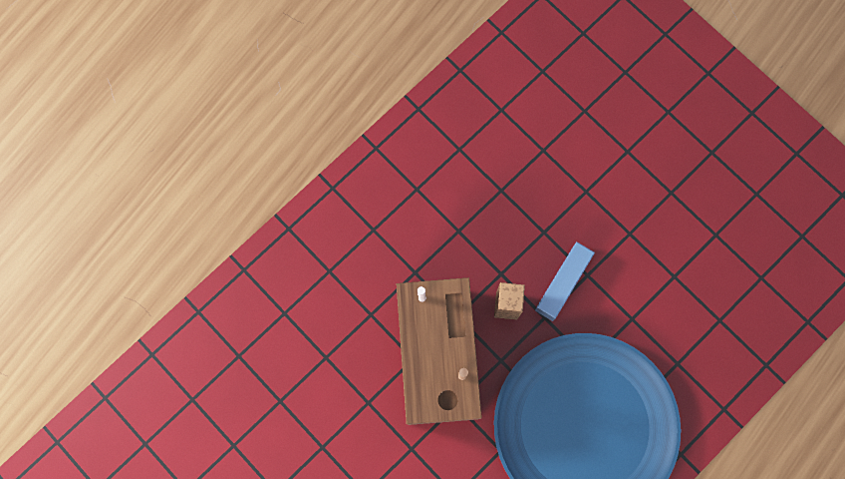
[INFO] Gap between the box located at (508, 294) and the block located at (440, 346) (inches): 0.8
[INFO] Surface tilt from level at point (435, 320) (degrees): 0
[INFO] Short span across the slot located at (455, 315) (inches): 0.5
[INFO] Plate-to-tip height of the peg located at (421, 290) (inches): 1.5
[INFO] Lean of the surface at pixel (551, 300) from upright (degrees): 90
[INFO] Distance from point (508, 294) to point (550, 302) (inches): 1.9
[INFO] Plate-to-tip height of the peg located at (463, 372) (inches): 1.4
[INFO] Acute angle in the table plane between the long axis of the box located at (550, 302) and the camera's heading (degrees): 37
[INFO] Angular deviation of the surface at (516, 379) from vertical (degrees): 58
